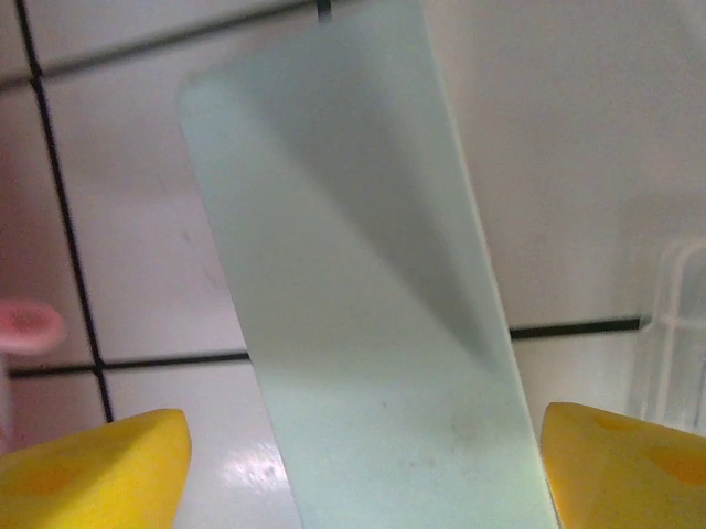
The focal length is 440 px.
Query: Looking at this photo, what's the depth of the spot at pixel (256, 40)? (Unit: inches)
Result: 4.9 in
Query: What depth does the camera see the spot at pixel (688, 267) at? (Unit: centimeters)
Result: 11.0 cm
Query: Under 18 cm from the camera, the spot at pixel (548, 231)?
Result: yep
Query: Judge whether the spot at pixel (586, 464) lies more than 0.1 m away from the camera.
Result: nope
